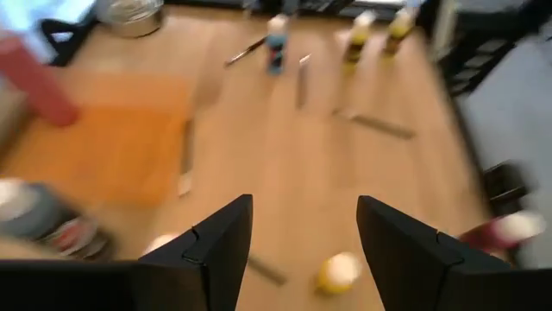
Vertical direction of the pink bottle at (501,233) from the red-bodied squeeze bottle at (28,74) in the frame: down
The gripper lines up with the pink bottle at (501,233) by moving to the right.
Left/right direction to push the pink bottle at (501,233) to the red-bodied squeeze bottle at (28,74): left.
